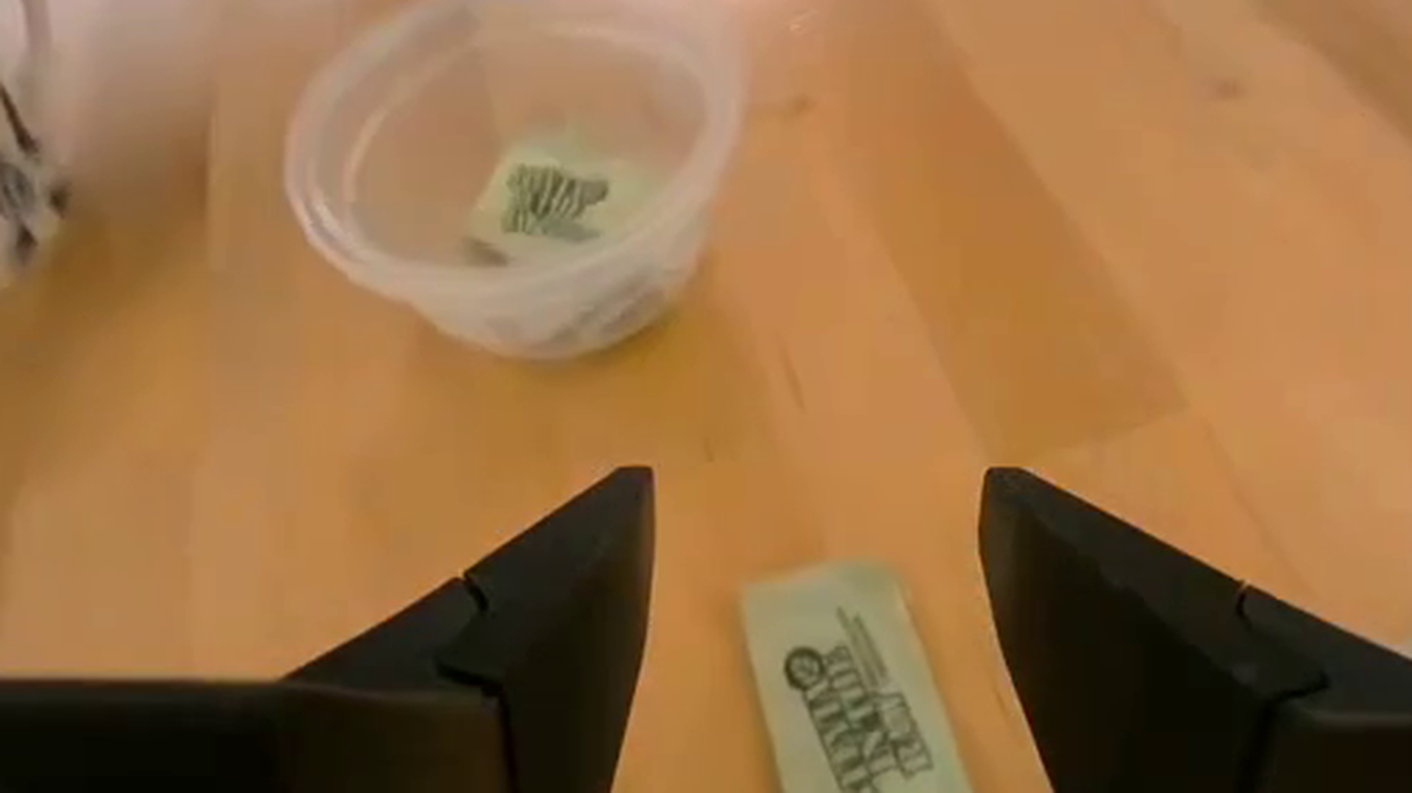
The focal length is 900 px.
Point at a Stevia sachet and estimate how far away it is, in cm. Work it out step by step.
Position in the image: (846, 711)
Opposite edges: (769, 737), (938, 695)
Apparent size = √((938 − 769)² + (737 − 695)²) = 174 px
Real size ≈ 3.5 cm
Depth = focal length × real size ÷ apparent size = 900 × 3.5 ÷ 174 = 18.1 cm
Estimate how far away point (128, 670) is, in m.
0.202
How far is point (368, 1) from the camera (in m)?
0.328
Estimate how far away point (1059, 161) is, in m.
0.252
